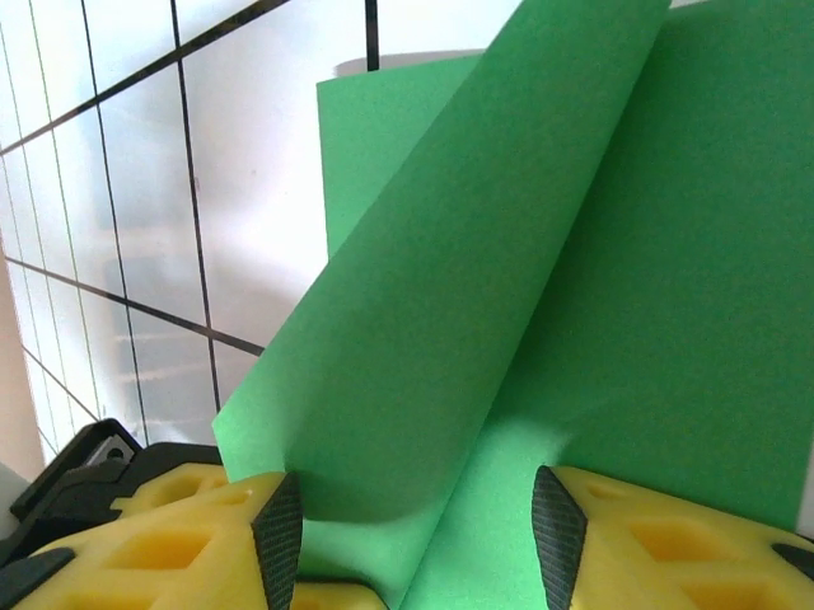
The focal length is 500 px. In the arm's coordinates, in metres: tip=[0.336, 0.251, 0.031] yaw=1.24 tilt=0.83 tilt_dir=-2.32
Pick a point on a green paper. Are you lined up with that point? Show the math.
Green paper: at (365, 399)
Spot straight below the gripper: (417, 495)
Offset right in the picture ≈ -0.001 m
Offset up in the picture ≈ 0.022 m
Picture right, in the arm's axes = (cos(yaw), sin(yaw)) = (cos(1.24), sin(1.24)) = (0.325, 0.946)
Picture up, in the arm's axes = (-sin(yaw), cos(yaw)) = (-0.946, 0.325)
Move = offset right * picture right + offset up * picture up = -0.001 * (0.325, 0.946) + 0.022 * (-0.946, 0.325) = (-0.021, 0.006) m
Goal = tip + move = (0.336, 0.251) + (-0.021, 0.006) = (0.315, 0.257) m
Distance to move = sqrt((-0.021)^2 + 0.006^2) = 0.022 m
Lined up (within 0.02 m)? 0.022 >= 0.02, so no
